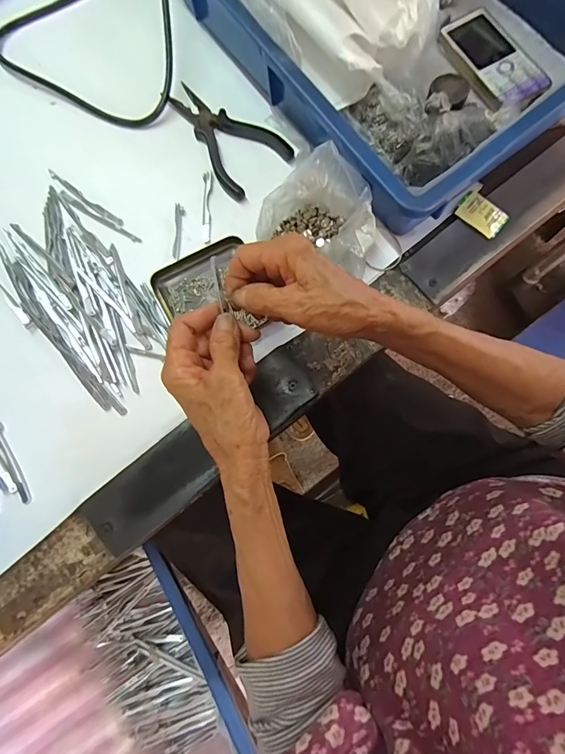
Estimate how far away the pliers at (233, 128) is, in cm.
41.3
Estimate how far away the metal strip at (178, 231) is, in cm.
39.1
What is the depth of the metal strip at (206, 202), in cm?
39.7
